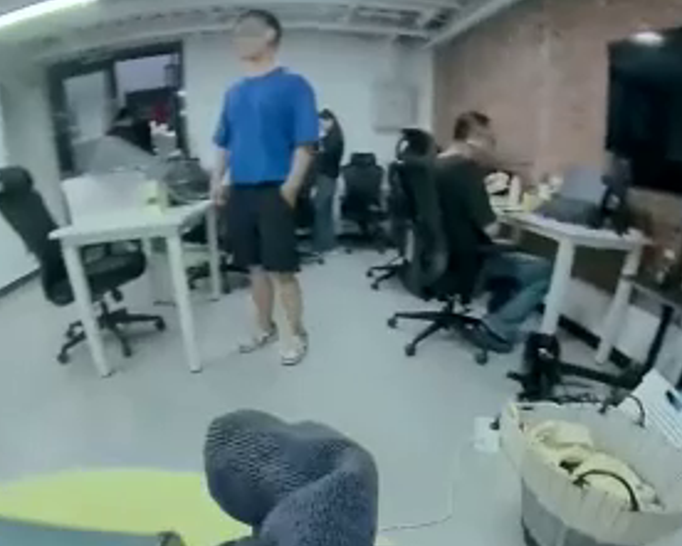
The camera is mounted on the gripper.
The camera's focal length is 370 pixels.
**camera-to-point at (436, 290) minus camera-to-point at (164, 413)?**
2.0 ft

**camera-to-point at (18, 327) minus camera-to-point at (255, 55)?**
2.0 ft

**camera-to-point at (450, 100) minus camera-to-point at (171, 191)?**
8.2 ft

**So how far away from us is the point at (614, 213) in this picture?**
6.8 ft

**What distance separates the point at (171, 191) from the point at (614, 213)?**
8.6 ft

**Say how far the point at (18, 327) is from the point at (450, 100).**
16.6 ft

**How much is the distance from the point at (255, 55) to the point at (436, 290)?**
4.8 ft

